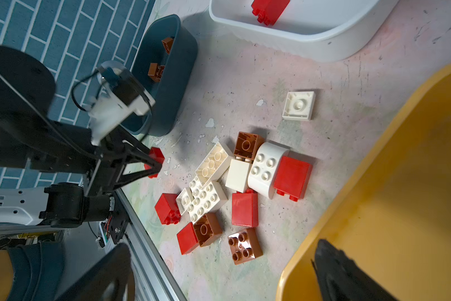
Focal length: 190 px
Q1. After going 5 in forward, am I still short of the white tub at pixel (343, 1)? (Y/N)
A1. Y

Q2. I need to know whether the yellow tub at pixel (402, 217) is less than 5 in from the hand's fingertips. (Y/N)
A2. N

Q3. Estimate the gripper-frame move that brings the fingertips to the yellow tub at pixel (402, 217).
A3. right: 6.2 in, down: 1.5 in and forward: 2.1 in

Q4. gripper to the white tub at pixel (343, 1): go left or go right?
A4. right

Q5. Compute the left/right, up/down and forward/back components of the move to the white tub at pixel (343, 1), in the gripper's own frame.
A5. right: 6.2 in, up: 5.1 in and forward: 8.6 in

